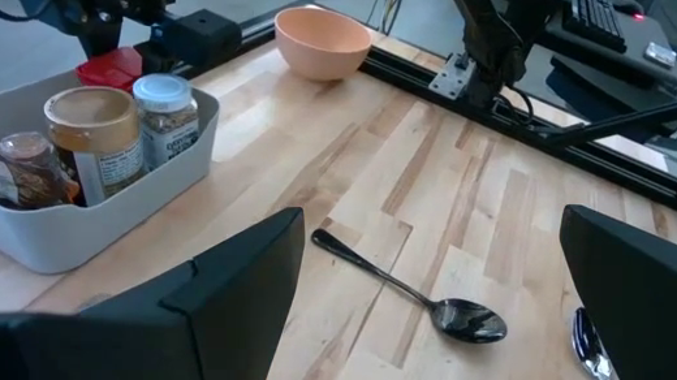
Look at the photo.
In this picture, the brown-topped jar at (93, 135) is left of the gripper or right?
Left!

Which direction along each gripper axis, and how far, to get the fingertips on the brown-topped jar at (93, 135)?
Left 234 mm, down 40 mm and forward 194 mm

